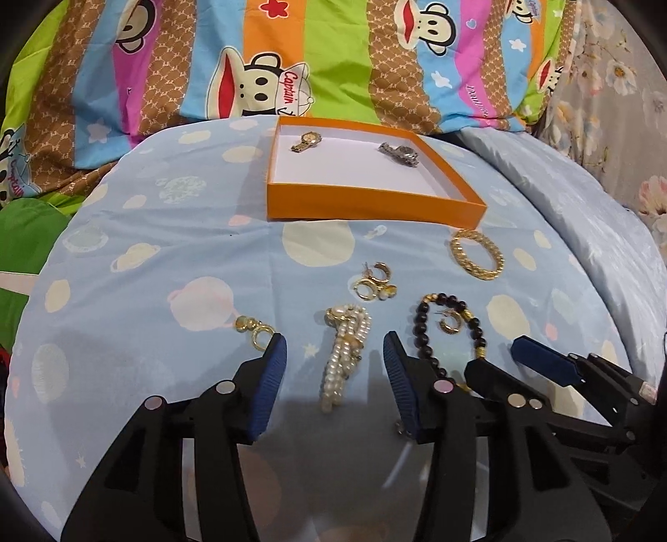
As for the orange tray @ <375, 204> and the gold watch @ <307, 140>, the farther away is the gold watch.
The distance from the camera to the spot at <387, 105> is 46.2 cm.
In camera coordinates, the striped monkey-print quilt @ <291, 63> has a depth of 39.4 cm.
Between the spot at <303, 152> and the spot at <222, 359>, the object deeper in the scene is the spot at <303, 152>.
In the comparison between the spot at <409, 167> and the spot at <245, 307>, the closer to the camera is the spot at <245, 307>.
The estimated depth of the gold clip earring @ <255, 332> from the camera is 14.0 cm.
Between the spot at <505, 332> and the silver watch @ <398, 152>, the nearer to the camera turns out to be the spot at <505, 332>.
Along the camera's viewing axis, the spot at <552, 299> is 19.3 cm out.
